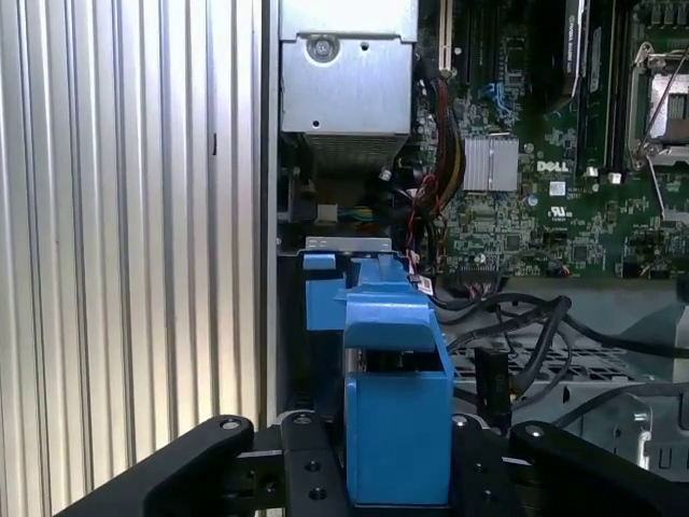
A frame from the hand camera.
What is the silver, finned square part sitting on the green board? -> a heat sink
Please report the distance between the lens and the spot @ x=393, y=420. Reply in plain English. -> The depth is 0.099 m.
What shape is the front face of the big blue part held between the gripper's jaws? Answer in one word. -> rectangular
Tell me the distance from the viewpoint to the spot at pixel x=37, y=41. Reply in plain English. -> 0.352 m, roughly.
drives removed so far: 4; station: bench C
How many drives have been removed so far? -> 4 drives
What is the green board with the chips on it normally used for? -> connecting computer components
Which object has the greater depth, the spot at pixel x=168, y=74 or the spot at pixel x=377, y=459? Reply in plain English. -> The spot at pixel x=168, y=74 is the more distant one.
